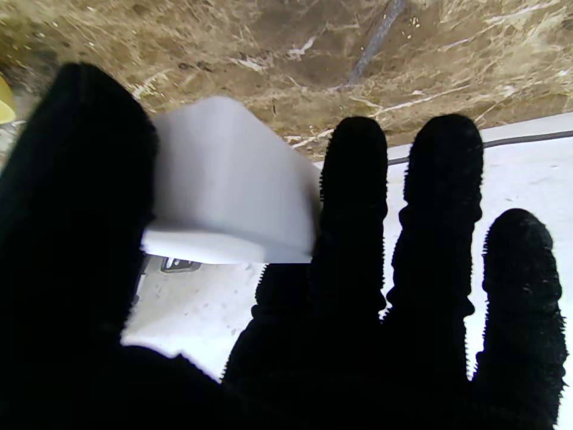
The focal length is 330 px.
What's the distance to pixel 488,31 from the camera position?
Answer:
Roughly 246 mm
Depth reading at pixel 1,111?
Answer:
Roughly 327 mm
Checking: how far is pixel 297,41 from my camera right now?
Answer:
Roughly 276 mm
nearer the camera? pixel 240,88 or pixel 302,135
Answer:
Pixel 240,88
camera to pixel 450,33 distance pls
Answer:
Roughly 254 mm
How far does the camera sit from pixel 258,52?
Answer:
Roughly 290 mm
